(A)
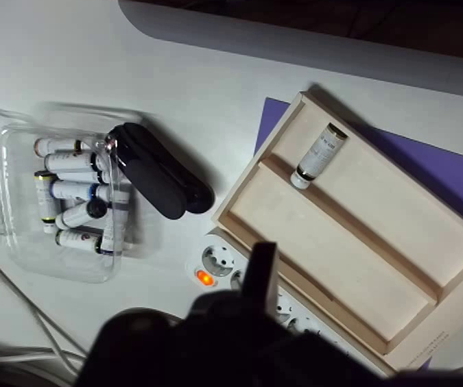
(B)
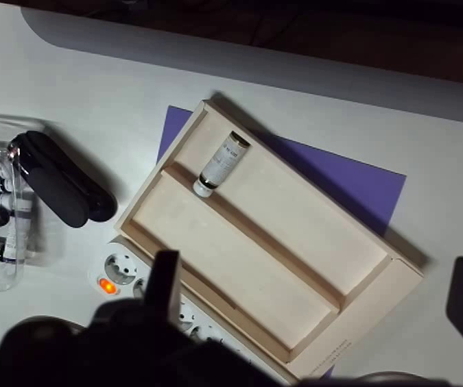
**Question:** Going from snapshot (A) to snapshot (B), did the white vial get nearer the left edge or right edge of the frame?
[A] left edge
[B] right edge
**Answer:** [A] left edge

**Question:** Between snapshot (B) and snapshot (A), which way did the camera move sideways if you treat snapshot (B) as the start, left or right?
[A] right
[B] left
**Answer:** [B] left

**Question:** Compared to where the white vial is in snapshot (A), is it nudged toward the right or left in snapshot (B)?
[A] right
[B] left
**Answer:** [B] left

